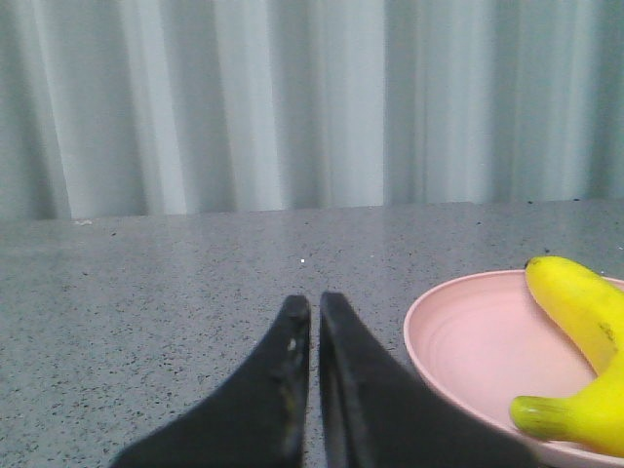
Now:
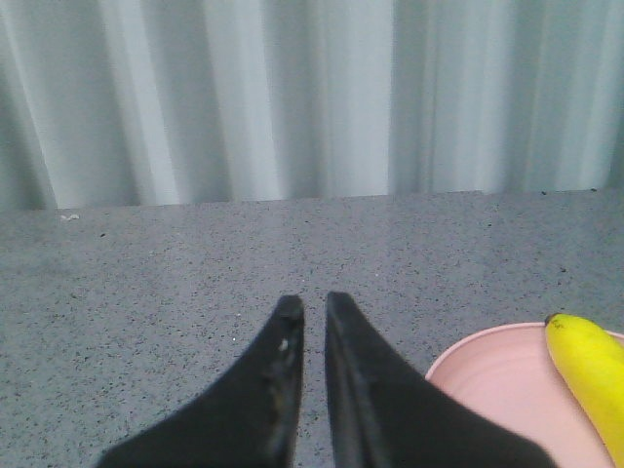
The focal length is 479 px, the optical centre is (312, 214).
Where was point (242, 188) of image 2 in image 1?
[245, 198]
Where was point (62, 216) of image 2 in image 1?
[76, 222]
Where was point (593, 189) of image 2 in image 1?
[576, 199]
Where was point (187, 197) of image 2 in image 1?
[194, 206]
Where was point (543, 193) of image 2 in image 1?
[530, 203]
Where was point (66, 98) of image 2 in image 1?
[88, 111]
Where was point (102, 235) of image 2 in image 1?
[112, 232]
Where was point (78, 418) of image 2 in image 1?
[86, 351]
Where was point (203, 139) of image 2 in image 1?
[211, 151]
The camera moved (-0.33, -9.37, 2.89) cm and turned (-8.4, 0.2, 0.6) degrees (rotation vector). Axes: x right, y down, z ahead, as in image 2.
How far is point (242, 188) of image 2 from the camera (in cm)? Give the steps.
In image 1: (245, 198)
Lens distortion: small
Without the rotation = (245, 198) rotated by (8.4, -0.2, -0.6) degrees = (242, 128)
Shift in y = 128 - 188 = -60 px
Pixels from centre = 128 - 214 = -86 px
Depth = (focal length * move down - pixels from centre * move ahead) / shift = (479 * (-9.37) - (-86) * 2.89) / (-60) = (-4488.23 - (-248.54)) / (-60) = -4239.69 / (-60) = 70.7 cm
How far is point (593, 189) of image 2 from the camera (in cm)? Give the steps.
In image 1: (576, 199)
Lens distortion: small
Without the rotation = (576, 199) rotated by (8.4, -0.2, -0.6) degrees = (577, 125)
Shift in y = 125 - 189 = -64 px
Pixels from centre = 125 - 214 = -89 px
Depth = (focal length * move down - pixels from centre * move ahead) / shift = (479 * (-9.37) - (-89) * 2.89) / (-64) = (-4488.23 - (-257.21)) / (-64) = -4231.02 / (-64) = 66.1 cm
